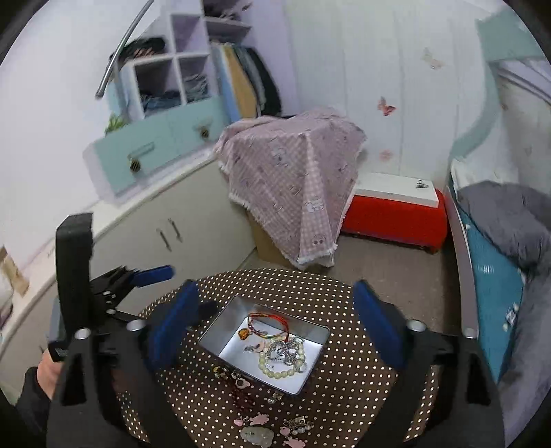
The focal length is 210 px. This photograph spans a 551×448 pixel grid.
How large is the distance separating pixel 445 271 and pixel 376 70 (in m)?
1.36

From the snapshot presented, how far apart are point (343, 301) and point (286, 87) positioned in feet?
4.71

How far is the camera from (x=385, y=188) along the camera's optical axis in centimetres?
120.3

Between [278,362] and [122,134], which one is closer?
[278,362]

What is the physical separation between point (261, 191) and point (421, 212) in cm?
94.1

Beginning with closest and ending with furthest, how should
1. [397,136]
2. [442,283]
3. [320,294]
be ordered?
[320,294] < [442,283] < [397,136]

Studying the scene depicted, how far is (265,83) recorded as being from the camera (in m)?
1.18

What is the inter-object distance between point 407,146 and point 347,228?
720 mm

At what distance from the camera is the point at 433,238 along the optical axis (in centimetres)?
108.7

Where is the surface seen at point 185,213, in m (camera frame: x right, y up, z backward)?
(-0.399, 0.045, -0.893)

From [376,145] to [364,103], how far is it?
1.021 feet

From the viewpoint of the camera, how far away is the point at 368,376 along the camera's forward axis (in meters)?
0.21

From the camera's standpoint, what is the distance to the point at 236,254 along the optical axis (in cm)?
127.0

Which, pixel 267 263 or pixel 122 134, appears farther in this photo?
pixel 267 263

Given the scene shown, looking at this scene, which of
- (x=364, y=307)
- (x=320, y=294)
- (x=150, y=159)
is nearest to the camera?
(x=364, y=307)

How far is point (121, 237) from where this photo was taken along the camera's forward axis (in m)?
0.64

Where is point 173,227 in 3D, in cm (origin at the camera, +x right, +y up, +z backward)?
(-43.9, -1.3, -84.3)

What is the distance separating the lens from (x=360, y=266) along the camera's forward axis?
48.58 inches

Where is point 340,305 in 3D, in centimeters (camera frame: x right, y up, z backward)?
(10.4, -13.1, -31.5)

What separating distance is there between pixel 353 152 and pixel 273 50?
91.5cm

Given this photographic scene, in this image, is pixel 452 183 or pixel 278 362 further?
pixel 452 183

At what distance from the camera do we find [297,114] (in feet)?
4.47

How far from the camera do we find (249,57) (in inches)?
41.15
